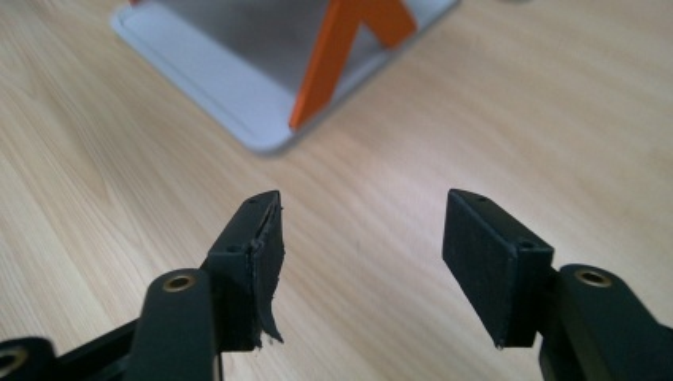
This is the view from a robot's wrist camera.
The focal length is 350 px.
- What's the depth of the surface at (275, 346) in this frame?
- about 19.6cm
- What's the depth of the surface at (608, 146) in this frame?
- about 24.3cm
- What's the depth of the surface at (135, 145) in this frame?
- about 26.9cm
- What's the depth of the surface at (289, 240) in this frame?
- about 22.5cm
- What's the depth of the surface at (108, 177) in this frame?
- about 25.6cm
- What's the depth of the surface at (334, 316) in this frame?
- about 20.1cm
